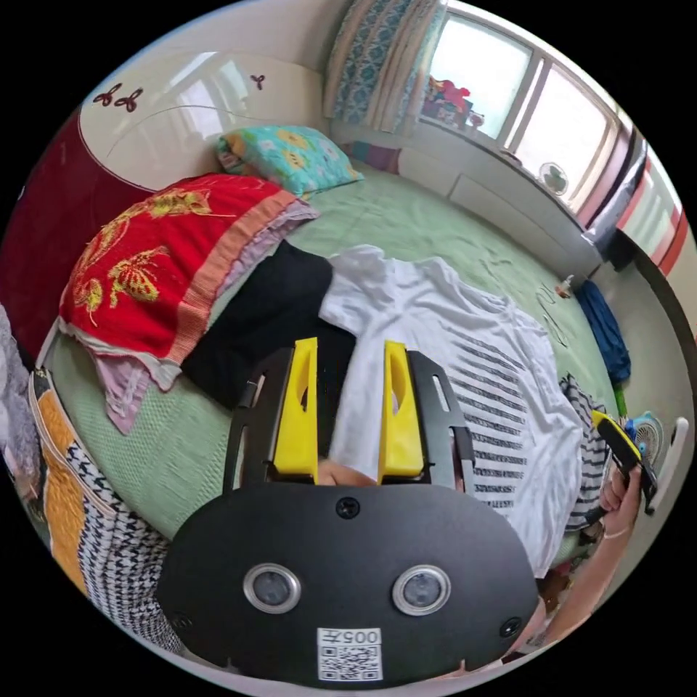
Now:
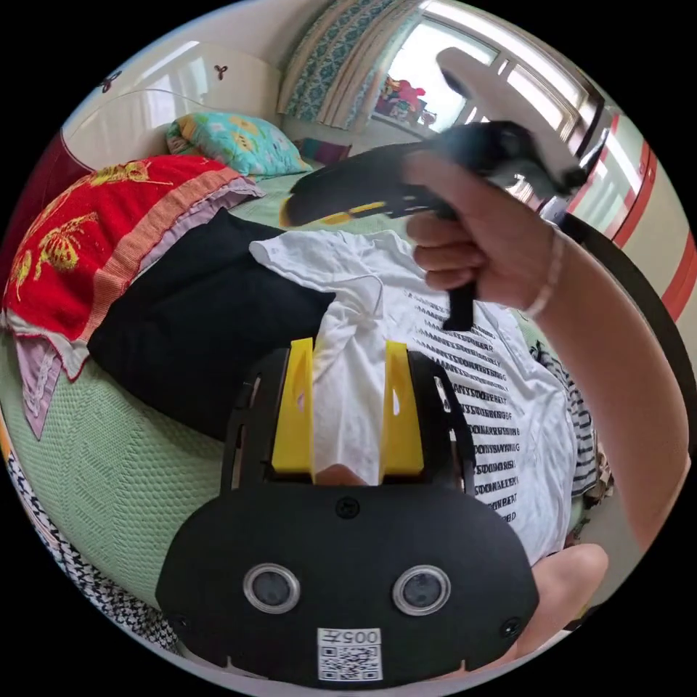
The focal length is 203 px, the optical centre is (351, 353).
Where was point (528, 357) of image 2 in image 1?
[556, 390]
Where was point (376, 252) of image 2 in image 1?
[423, 281]
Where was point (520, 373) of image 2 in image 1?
[542, 406]
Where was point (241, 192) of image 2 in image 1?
[298, 217]
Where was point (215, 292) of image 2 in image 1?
[287, 329]
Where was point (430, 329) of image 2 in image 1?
[460, 363]
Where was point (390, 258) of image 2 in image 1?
[435, 288]
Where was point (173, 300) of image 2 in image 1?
[253, 334]
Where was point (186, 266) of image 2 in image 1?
[260, 303]
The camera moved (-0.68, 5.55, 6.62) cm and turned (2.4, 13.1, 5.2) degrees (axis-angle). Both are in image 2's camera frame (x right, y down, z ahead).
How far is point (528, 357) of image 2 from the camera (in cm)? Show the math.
In image 1: (556, 390)
Lens distortion: too large to triangulate
Depth by eye ≈ 39.0 cm
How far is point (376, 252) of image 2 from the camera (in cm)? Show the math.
In image 1: (423, 281)
Lens distortion: too large to triangulate
Depth by eye ≈ 36.9 cm
